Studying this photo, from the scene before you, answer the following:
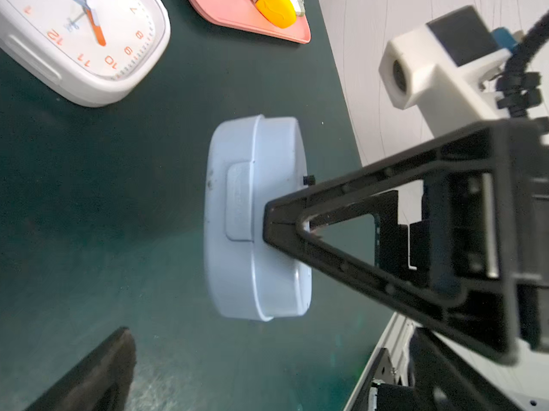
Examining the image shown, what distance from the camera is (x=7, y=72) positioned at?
154 millimetres

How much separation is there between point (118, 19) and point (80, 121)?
0.064 meters

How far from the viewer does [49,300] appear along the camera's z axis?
0.508 feet

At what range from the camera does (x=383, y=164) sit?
0.336ft

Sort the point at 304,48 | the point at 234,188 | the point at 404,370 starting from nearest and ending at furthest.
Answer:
the point at 234,188 < the point at 304,48 < the point at 404,370

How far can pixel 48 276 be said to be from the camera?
15.6cm

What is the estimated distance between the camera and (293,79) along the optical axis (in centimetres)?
44.5

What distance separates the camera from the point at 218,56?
1.000ft

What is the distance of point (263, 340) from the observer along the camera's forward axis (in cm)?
28.1

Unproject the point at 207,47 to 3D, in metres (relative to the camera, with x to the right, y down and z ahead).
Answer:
(-0.071, -0.156, 0.293)

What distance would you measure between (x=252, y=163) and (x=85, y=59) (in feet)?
0.389

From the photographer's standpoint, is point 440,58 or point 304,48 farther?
point 304,48

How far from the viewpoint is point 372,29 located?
2.118 ft

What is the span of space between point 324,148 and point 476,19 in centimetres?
35.1

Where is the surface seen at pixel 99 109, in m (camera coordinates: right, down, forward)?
(-0.119, -0.062, 0.191)

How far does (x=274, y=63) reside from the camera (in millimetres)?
404

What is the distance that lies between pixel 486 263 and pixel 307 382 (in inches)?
11.28

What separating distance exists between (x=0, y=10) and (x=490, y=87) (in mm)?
236

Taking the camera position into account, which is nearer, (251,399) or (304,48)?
(251,399)

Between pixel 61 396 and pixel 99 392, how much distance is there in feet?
0.036

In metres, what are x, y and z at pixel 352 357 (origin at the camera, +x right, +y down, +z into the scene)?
(0.109, 0.200, 0.422)

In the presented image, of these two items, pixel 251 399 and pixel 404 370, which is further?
pixel 404 370

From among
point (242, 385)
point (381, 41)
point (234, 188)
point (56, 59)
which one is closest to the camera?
point (234, 188)
